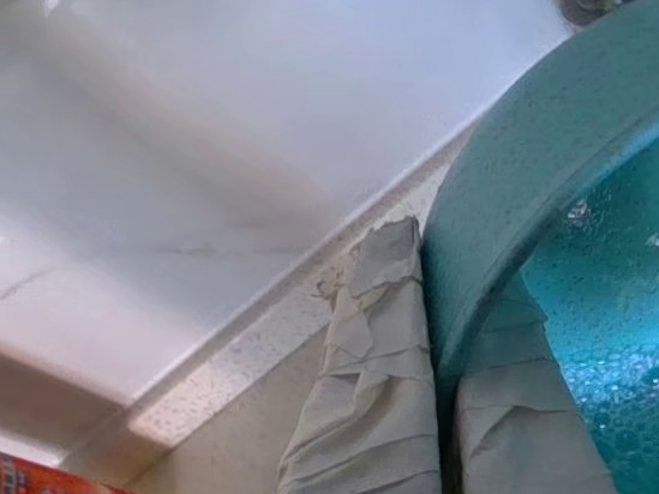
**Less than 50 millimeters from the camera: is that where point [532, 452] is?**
No.

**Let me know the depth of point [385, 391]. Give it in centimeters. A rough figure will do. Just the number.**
9

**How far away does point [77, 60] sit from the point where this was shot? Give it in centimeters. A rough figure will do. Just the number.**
34

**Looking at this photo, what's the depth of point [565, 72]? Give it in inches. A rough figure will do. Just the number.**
5

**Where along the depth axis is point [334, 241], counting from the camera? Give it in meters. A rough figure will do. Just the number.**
0.46

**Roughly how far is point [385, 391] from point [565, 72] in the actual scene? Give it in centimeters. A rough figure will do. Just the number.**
6

